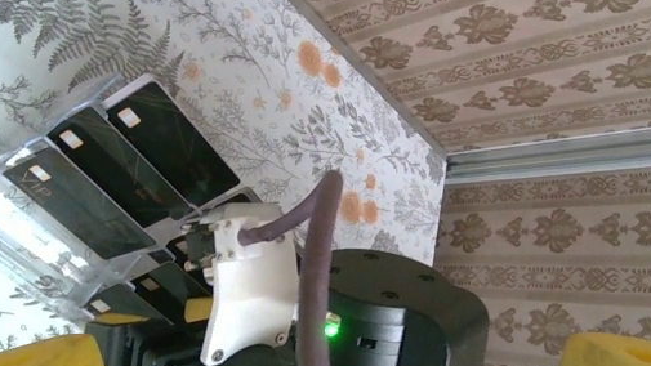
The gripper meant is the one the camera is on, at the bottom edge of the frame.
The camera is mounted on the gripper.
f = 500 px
<question>Given the gripper's current pointing direction, how far ahead of the fingertips is the glossy black credit card at (45, 175), in cm?</question>
<answer>about 19.2cm</answer>
<question>Left or right of the gripper: the glossy black credit card at (45, 175)?</question>
<answer>left</answer>
